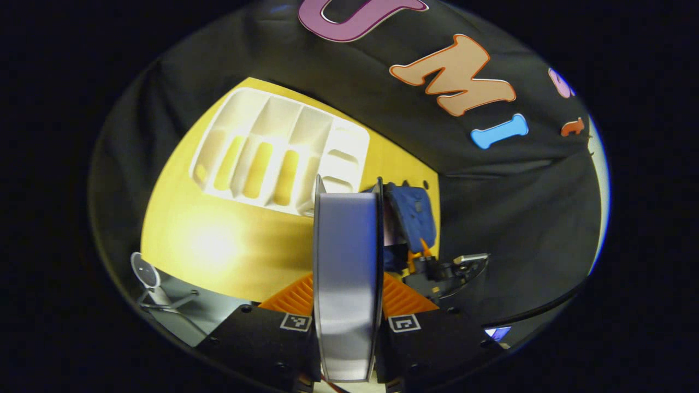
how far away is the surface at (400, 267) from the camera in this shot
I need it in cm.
About 54.7 cm from the camera.
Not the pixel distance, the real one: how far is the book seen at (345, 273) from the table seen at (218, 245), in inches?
It comes to 15.9 in.
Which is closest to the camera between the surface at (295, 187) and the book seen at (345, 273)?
The book seen at (345, 273) is the nearer one.
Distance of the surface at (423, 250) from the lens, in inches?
I'd estimate 17.5 in.
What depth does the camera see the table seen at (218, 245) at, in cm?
Its depth is about 32.5 cm.
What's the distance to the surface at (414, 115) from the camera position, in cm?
Close to 52.4 cm.
